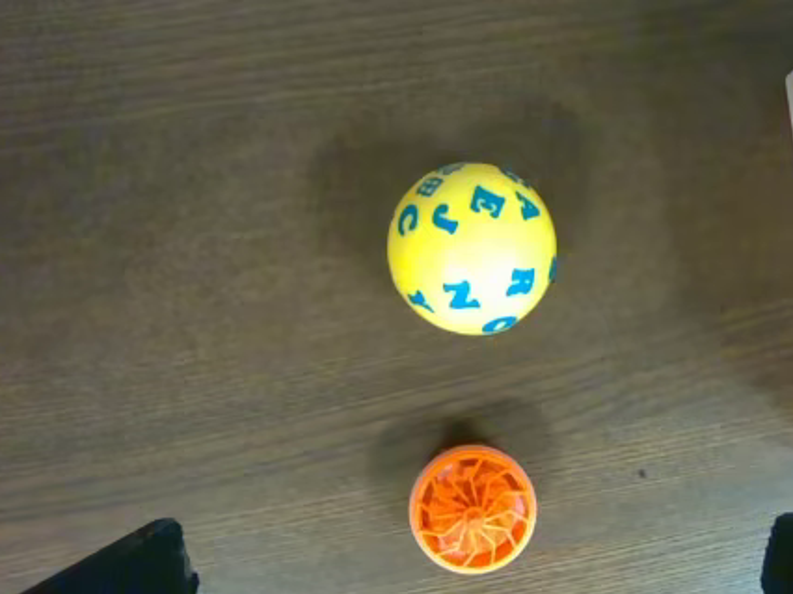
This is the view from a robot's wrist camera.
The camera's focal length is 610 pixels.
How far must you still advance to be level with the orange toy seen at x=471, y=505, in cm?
11.6 cm.

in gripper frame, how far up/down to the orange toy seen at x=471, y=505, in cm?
Down: 9.4 cm.

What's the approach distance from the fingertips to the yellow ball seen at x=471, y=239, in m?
0.133 m.

